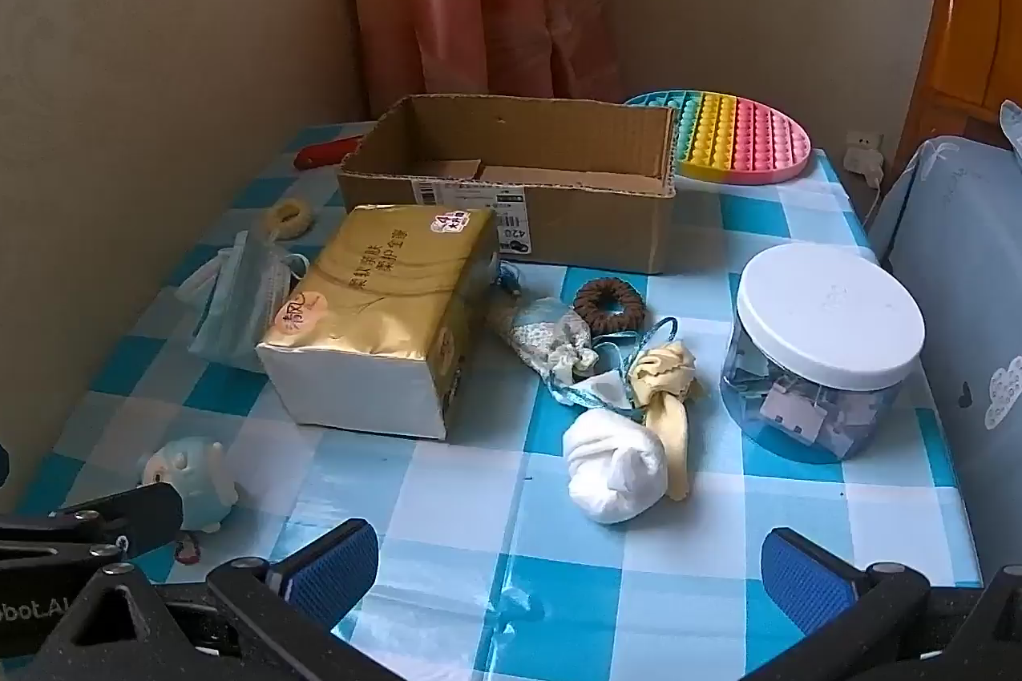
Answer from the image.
As the camera sees it, getting the brown scrunchie at 607,306 to the yellow knotted cloth at 664,384 takes a move of 0.9 inches right, 2.0 inches down and 3.2 inches back.
Pushing the white rolled sock at 615,468 to the brown scrunchie at 607,306 moves it, in depth from the camera, farther
Moving the white lid at 825,355 over to the white rolled sock at 615,468 requires a horizontal shift in the frame to the left.
The answer for where the white lid at 825,355 is vertically in the image relative to the white rolled sock at 615,468 is up.
The white lid at 825,355 is placed, relative to the lacy pouch at 547,340, to the right in this shot.
